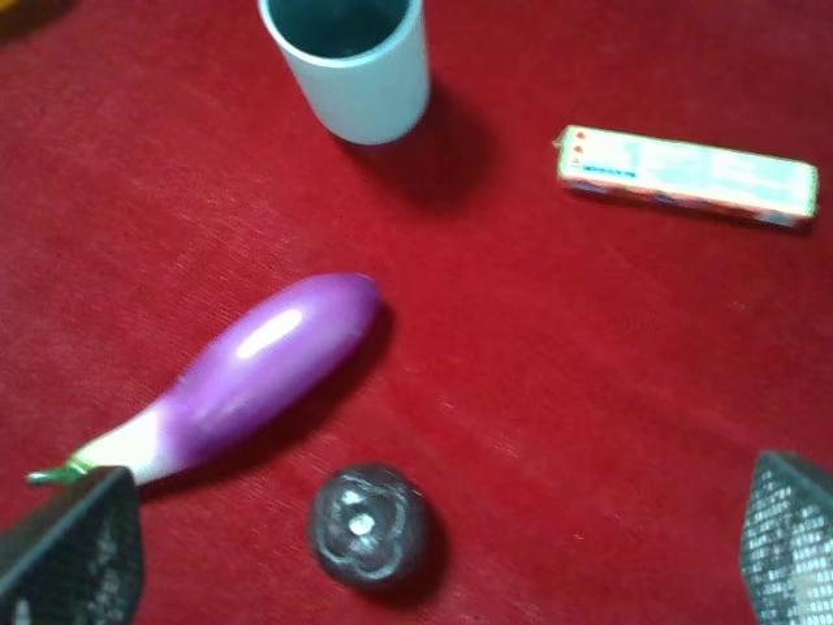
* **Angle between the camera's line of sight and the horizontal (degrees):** 79 deg
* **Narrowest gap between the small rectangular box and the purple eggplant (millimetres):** 115 millimetres
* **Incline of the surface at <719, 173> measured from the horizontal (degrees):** 1 deg
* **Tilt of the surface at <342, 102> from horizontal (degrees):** 87 deg
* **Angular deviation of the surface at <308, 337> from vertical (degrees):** 66 deg
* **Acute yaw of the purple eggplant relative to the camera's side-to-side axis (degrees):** 33 deg
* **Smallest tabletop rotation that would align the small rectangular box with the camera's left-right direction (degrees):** 12 deg
